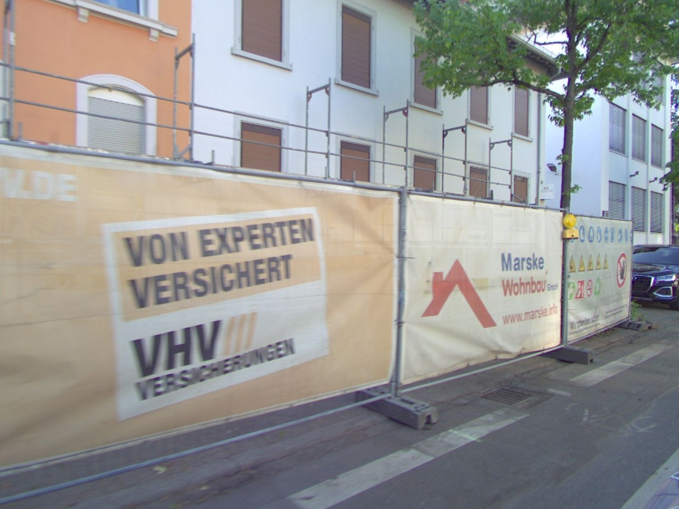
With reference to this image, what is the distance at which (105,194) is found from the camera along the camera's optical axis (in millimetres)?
2586

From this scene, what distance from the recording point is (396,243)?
14.1 ft

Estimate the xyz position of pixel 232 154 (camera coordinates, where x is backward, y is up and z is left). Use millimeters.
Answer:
(-9509, 1962, 2186)

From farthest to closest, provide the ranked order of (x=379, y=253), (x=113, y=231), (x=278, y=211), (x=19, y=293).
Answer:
1. (x=379, y=253)
2. (x=278, y=211)
3. (x=113, y=231)
4. (x=19, y=293)

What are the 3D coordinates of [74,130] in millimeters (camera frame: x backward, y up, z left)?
(-7499, 1975, 4363)

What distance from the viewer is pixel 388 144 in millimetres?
12656

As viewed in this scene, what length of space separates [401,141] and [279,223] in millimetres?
10244

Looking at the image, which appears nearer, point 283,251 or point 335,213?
point 283,251

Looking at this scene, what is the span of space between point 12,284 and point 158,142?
6734mm

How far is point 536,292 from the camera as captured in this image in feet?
19.8

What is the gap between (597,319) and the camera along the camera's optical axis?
25.4 feet

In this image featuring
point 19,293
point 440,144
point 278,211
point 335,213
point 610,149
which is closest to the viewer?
point 19,293

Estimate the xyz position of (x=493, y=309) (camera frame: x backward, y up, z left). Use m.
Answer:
(-5.39, -0.57, -1.68)

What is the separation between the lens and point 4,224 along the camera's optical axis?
227 cm

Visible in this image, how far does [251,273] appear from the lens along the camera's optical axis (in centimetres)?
319

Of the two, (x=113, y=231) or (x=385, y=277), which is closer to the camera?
(x=113, y=231)

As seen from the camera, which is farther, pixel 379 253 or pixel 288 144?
pixel 288 144

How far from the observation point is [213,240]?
9.84ft

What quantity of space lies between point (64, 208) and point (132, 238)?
383 millimetres

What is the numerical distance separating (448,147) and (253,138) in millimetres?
6902

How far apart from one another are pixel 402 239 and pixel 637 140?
88.7 ft

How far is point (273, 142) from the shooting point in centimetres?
884

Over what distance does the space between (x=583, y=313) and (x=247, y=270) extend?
5.91 m
